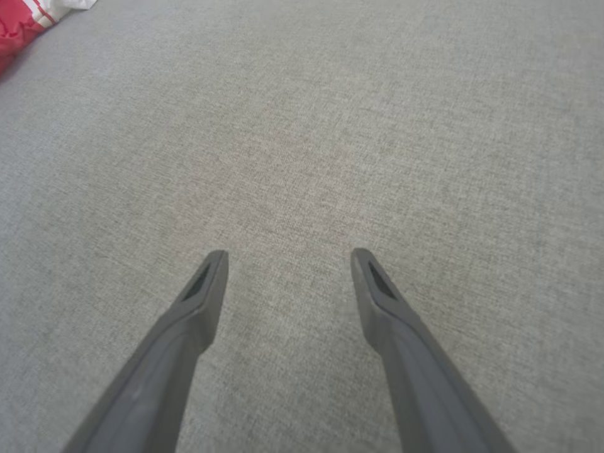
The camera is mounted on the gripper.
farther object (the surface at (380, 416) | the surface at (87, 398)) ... The surface at (87, 398)
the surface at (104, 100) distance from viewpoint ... 21 centimetres
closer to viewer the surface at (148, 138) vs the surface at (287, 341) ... The surface at (287, 341)
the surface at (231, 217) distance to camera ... 14 centimetres
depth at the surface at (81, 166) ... 18 centimetres
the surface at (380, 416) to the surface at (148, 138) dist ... 18 centimetres
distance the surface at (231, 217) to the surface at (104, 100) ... 15 centimetres
